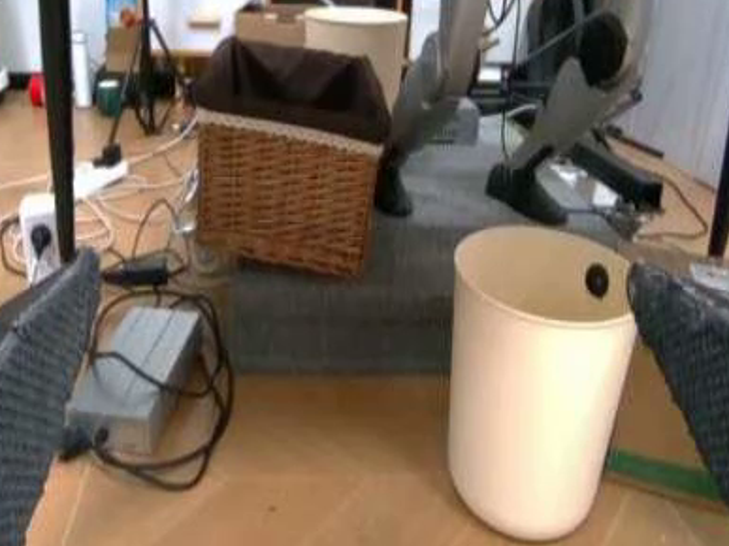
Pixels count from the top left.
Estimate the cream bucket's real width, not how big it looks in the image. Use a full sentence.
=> For the cream bucket, the width is 7.8 inches.
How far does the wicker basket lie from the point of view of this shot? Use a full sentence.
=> The wicker basket sits 39.8 inches from the camera.
